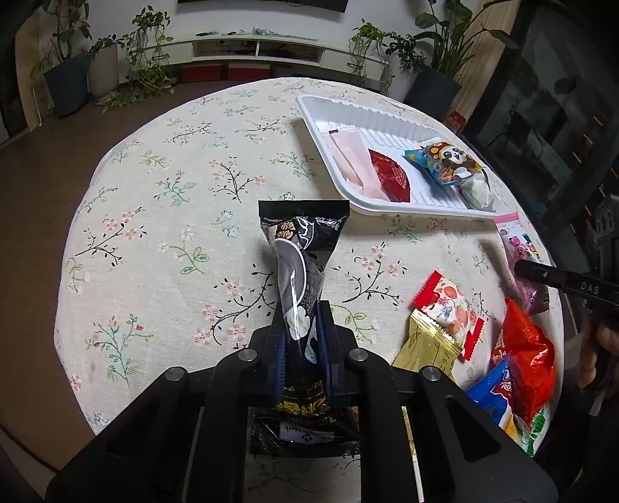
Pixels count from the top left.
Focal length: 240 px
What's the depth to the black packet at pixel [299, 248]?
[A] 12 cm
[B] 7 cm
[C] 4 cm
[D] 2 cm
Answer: [A] 12 cm
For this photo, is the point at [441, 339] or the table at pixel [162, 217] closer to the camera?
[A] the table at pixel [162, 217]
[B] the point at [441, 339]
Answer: [B] the point at [441, 339]
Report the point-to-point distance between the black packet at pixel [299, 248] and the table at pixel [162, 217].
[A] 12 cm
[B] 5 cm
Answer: [A] 12 cm
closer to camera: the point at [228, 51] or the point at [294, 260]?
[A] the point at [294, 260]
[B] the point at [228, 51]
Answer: [A] the point at [294, 260]
